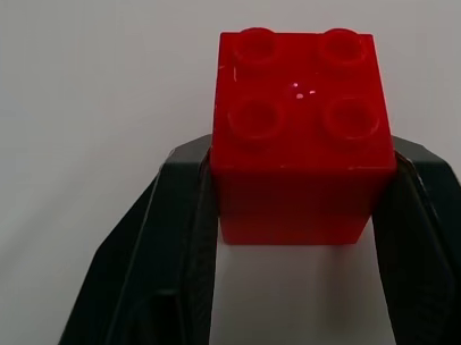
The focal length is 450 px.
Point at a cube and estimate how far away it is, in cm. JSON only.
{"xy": [304, 163], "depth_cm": 7.3}
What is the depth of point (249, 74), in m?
0.084
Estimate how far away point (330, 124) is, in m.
0.075
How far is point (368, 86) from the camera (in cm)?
8.2
